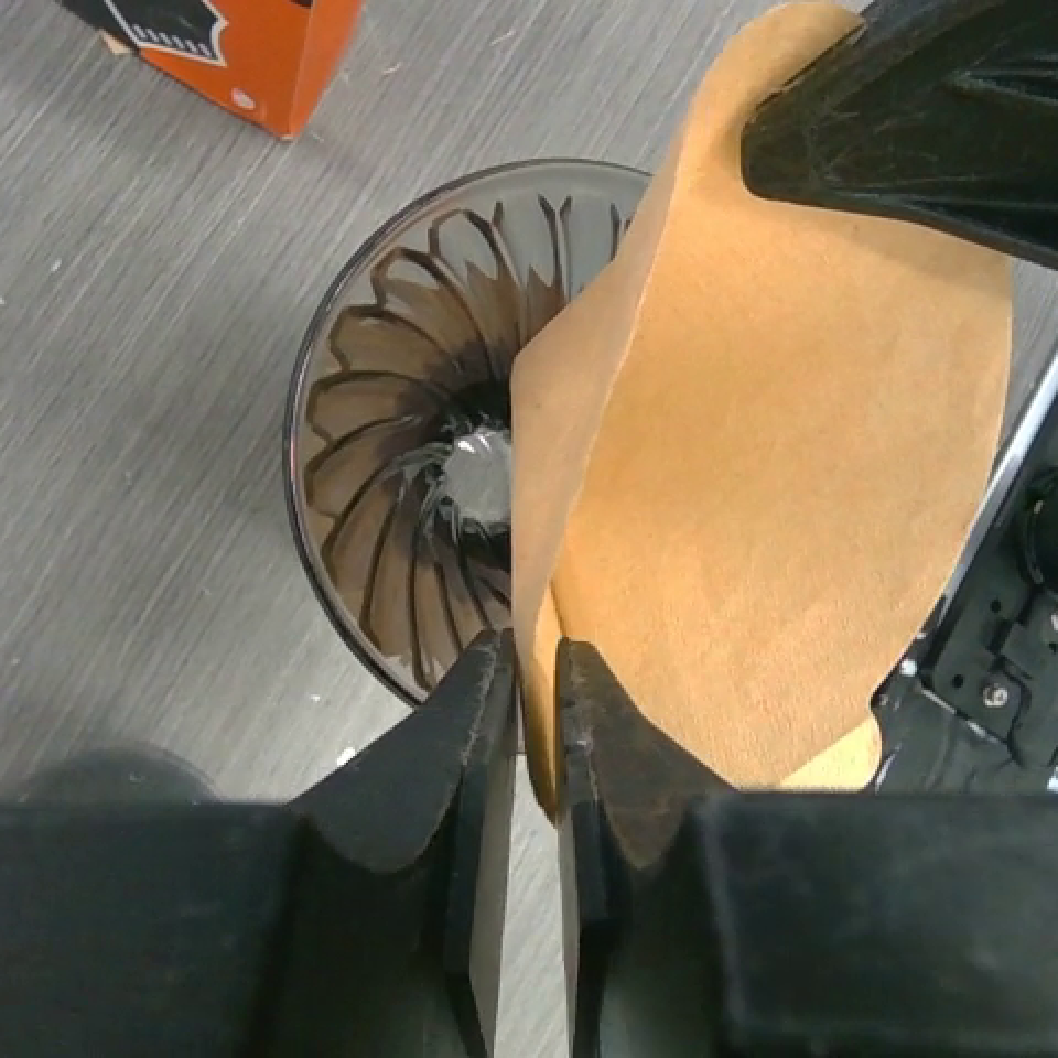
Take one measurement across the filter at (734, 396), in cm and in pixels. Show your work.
Physical size ≈ 8.1 cm
Opposite edges: (574, 302), (965, 533)
Apparent size = √((965 − 574)² + (533 − 302)²) = 454 px
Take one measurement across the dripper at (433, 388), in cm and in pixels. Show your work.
Physical size ≈ 8.9 cm
Opposite edges: (350, 647), (506, 165)
Apparent size = √((506 − 350)² + (647 − 165)²) = 507 px
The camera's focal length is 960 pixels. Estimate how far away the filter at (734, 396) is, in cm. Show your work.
Distance = focal length × physical size / apparent size = 960 × 8.1 / 454 = 17.1 cm
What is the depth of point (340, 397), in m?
0.171
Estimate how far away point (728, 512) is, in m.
0.166
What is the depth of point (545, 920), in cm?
38.6
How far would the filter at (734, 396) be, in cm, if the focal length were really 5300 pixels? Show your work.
Distance = focal length × physical size / apparent size = 5300 × 8.1 / 454 = 94.6 cm
